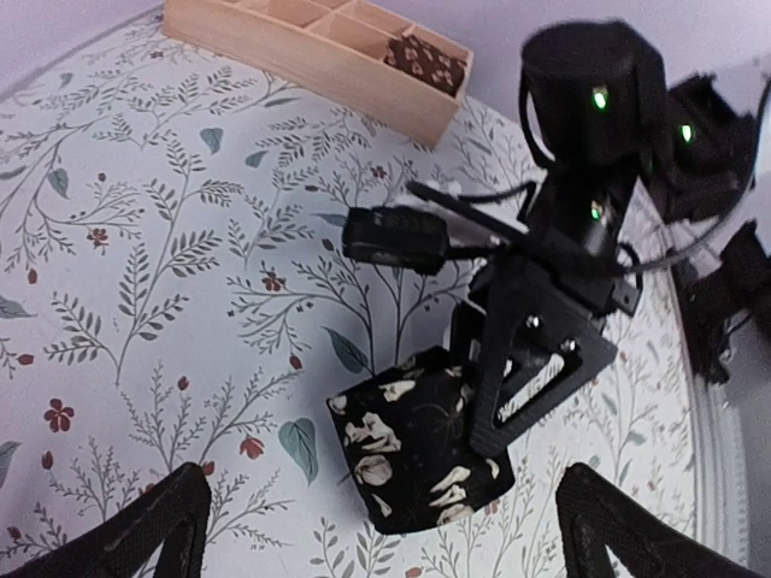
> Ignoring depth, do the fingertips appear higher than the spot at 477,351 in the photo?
No
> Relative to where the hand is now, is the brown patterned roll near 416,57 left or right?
Right
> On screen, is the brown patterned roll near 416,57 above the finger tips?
Yes
